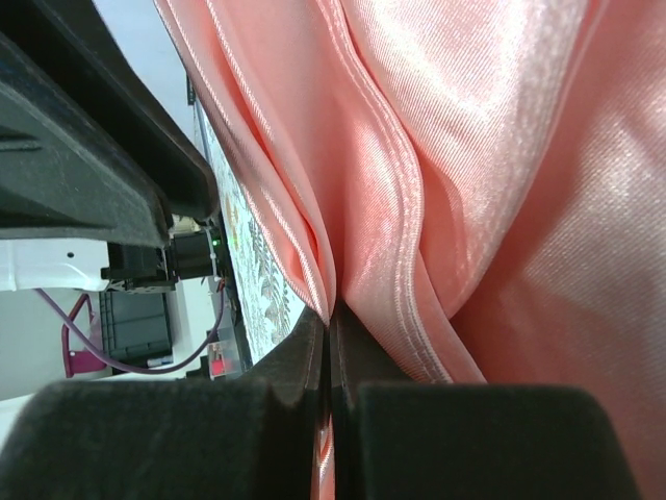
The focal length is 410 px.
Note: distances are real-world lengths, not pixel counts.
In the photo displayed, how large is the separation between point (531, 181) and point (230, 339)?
63.5 cm

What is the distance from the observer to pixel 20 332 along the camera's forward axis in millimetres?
2110

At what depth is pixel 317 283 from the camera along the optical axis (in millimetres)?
114

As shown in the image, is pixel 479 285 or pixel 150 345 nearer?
pixel 479 285

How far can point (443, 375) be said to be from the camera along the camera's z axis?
9.1cm

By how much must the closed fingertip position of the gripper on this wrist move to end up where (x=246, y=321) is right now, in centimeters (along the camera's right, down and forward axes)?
(-9.5, 5.5, 30.4)

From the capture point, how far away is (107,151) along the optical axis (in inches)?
3.44

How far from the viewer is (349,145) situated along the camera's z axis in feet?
0.385

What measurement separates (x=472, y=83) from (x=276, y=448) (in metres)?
0.075

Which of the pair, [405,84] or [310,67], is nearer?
[405,84]

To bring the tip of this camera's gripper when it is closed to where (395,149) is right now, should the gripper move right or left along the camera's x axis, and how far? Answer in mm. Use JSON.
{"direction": "right", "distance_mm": 17}

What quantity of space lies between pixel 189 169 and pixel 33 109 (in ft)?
0.109

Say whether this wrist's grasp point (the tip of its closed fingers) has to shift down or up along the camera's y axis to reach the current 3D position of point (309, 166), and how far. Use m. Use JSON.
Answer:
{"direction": "up", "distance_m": 0.046}

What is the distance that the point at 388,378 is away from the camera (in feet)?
0.254

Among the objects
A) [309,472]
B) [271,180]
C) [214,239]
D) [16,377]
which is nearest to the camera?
[309,472]

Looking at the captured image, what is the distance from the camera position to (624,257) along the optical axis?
0.061 meters

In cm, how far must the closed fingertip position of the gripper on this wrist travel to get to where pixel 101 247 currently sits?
40.3

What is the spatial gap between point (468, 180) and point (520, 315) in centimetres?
3.0

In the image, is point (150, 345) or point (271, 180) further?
point (150, 345)

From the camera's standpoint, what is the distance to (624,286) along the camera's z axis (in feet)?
0.201

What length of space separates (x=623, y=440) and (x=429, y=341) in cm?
3.9

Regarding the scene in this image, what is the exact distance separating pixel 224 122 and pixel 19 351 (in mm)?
2587

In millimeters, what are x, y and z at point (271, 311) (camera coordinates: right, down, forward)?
(-48, 44, 314)

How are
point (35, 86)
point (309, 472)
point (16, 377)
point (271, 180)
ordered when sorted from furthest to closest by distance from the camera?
point (16, 377) > point (271, 180) > point (35, 86) > point (309, 472)

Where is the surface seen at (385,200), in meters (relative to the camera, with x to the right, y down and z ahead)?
(0.013, -0.014, 0.105)

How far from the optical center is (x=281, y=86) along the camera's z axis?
0.396 ft

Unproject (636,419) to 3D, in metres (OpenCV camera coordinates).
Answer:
(0.047, 0.025, 0.062)
